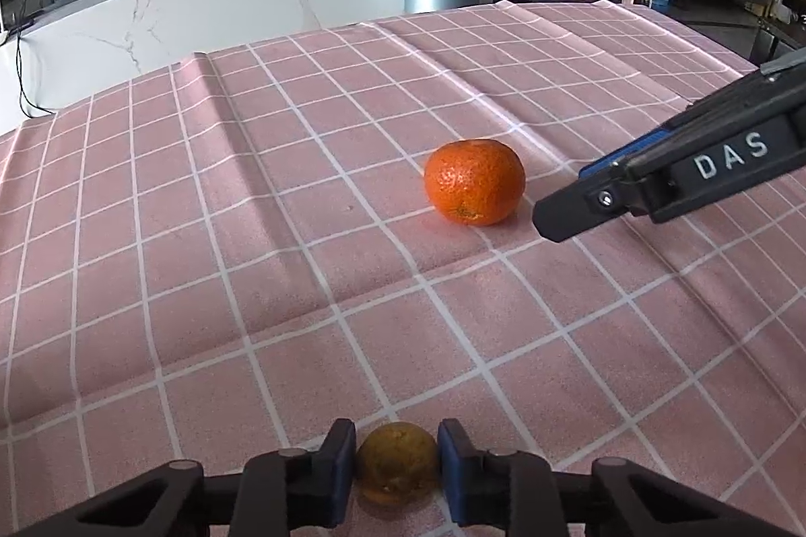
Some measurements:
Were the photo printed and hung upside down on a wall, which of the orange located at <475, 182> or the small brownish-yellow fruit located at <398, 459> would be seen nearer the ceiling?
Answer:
The small brownish-yellow fruit
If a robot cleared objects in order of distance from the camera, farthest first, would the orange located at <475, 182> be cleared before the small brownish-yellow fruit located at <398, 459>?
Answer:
Yes
